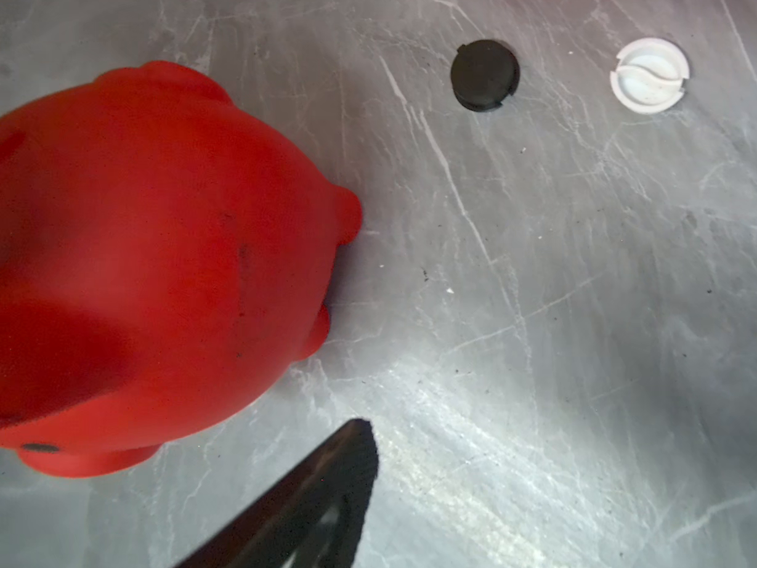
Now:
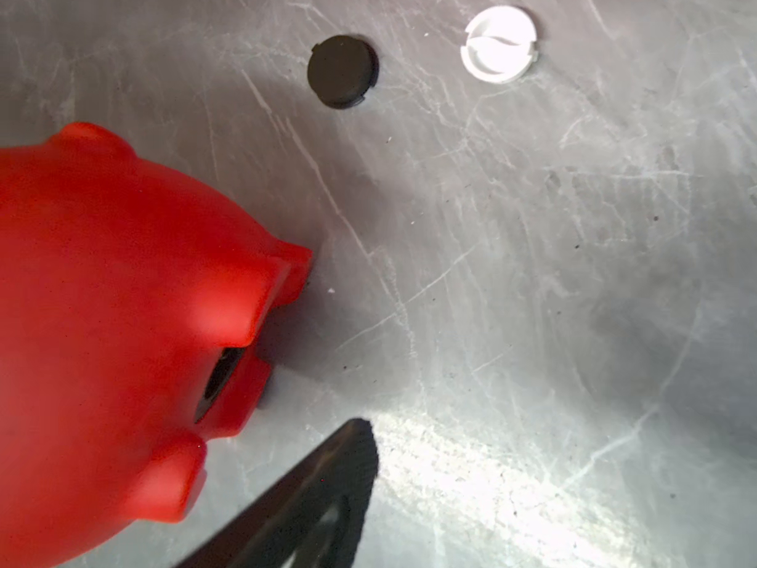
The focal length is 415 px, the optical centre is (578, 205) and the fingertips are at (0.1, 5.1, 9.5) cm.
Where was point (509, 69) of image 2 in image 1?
[656, 102]
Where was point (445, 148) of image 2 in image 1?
[580, 168]
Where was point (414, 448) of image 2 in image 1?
[520, 467]
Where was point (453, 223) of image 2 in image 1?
[582, 245]
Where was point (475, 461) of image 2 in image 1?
[584, 492]
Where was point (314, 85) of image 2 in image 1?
[455, 84]
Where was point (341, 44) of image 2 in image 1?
[488, 48]
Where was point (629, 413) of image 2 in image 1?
[750, 472]
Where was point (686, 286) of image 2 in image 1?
out of view
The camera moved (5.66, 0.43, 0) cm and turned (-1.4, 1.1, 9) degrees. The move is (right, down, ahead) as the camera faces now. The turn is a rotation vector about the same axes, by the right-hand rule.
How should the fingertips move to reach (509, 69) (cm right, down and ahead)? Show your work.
Match in image 1: (656, 102)
Lens distortion: small
With the camera's turn undone = (656, 102) rotated by (1.4, -1.1, -9) degrees = (630, 81)
Disparity in x = 630 - 509 = 121 px
Pixels from centre = 630 - 578 = 52 px
Depth = (focal length * move right - pixels from centre * move ahead) / disparity = (415 * 5.66 - 52 * 0) / 121 = (2348.9 - 0) / 121 = 2348.9 / 121 = 19.4 cm
Right of the camera: about -3.2 cm
Down from the camera: about -5.9 cm
Offset = (right, down, depth) - fingertips = (-3.2, -5.9, 19.4) - (0.1, 5.1, 9.5) = (-3.3, -11.0, 9.9) cm
Would closing now pinch that exact spot? no
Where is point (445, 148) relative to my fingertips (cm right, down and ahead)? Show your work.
Match in image 1: (580, 168)
Lens distortion: small
With the camera's turn undone = (580, 168) rotated by (1.4, -1.1, -9) degrees = (565, 159)
Disparity in x = 565 - 445 = 120 px
Pixels from centre = 565 - 578 = -13 px
Depth = (focal length * move right - pixels from centre * move ahead) / disparity = (415 * 5.66 - (-13) * 0) / 120 = (2348.9 - 0) / 120 = 2348.9 / 120 = 19.6 cm
Right of the camera: about -6.3 cm
Down from the camera: about -2.5 cm
Offset = (right, down, depth) - fingertips = (-6.3, -2.5, 19.6) - (0.1, 5.1, 9.5) = (-6.4, -7.6, 10.1) cm
Would closing now pinch that exact spot? no
